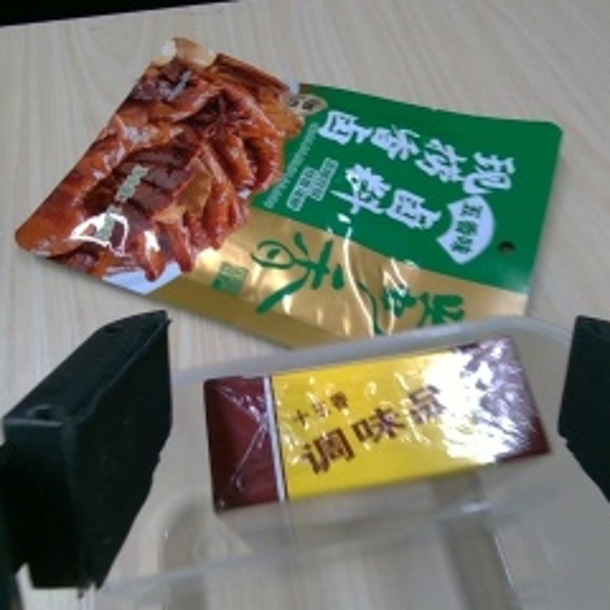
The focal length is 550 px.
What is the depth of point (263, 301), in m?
0.244
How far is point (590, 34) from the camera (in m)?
0.359
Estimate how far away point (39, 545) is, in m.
0.066
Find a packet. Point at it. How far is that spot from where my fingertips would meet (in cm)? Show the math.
Where the fingertips would meet: pixel (355, 337), depth: about 11.2 cm
Packet: pixel (318, 212), depth: about 26.2 cm
Ahead = object depth - fingertip depth = 26.2 - 11.2 = 15.0 cm
Right of the fingertips: about -0.5 cm
Down from the fingertips: about -5.0 cm
Total distance = sqrt(ahead^2 + right^2 + down^2) = sqrt(15.0^2 + (-0.5)^2 + (-5.0)^2) = 15.8 cm
